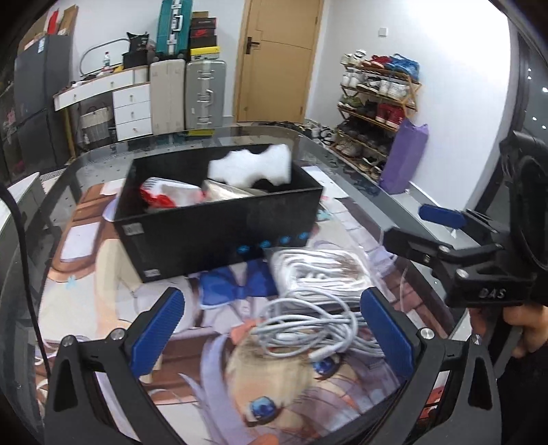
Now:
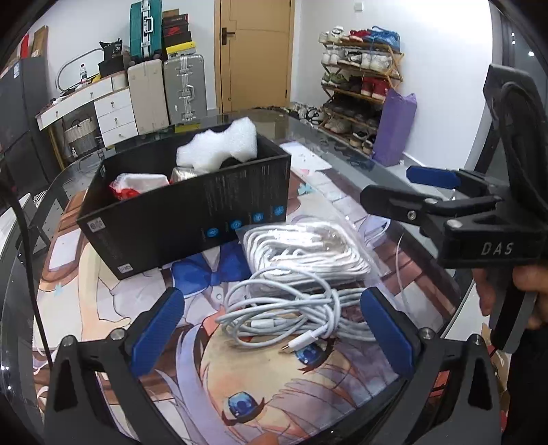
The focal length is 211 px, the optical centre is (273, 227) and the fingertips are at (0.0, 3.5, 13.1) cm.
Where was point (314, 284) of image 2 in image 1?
[335, 305]
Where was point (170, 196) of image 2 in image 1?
[210, 212]
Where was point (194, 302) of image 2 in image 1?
[221, 313]
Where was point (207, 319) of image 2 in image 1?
[234, 329]
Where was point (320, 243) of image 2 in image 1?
[339, 270]
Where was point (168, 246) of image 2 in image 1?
[197, 257]
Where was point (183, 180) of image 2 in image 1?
[225, 198]
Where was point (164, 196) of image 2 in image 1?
[205, 211]
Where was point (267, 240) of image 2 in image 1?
[296, 263]
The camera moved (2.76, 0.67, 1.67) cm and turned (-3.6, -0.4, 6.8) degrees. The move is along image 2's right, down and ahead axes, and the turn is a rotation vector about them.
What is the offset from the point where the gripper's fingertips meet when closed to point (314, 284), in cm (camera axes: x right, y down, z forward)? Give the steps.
In image 1: (335, 305)
Lens distortion: too large to triangulate
Depth by eye ≈ 14.6 cm
Right of the camera ≈ 2.9 cm
Down from the camera ≈ 4.1 cm
From the fingertips = (right, down, depth) − fingertips = (2.9, 4.1, 14.6) − (0.0, 3.5, 13.1) = (2.9, 0.6, 1.5) cm
Between the fingers? maybe
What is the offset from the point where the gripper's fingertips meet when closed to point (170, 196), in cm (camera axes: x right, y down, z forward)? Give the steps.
In image 1: (210, 212)
Lens distortion: too large to triangulate
Depth by eye ≈ 13.5 cm
Right of the camera ≈ -7.3 cm
Down from the camera ≈ -2.2 cm
From the fingertips = (right, down, depth) − fingertips = (-7.3, -2.2, 13.5) − (0.0, 3.5, 13.1) = (-7.3, -5.7, 0.4) cm
Between the fingers? no
